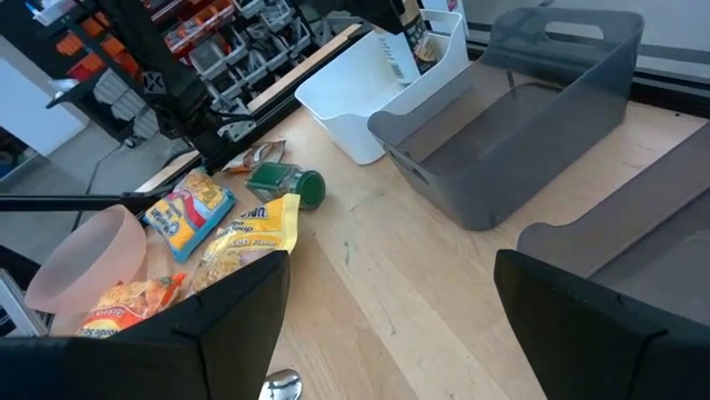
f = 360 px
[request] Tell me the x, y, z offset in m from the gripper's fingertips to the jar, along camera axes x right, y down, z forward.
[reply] (-0.104, -0.046, 0.317)
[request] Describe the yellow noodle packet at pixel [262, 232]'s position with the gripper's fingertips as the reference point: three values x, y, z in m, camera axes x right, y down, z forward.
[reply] (-0.110, 0.013, 0.267)
